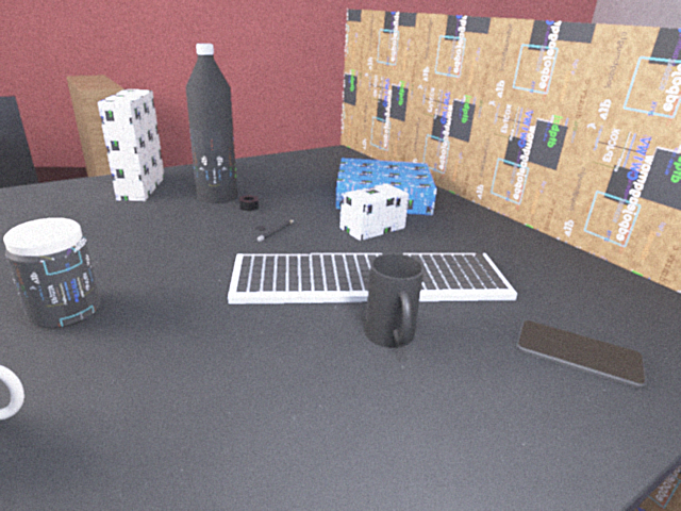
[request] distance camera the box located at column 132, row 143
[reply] 0.945m
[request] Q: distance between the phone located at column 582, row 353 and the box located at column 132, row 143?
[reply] 0.884m
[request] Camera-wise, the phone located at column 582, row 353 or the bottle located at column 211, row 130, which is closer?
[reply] the phone
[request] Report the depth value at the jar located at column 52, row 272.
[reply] 0.571m
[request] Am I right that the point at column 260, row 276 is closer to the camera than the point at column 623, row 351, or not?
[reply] no
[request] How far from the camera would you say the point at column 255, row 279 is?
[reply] 0.708m
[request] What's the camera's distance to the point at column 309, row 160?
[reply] 1.321m
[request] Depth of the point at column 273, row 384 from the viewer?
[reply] 0.538m
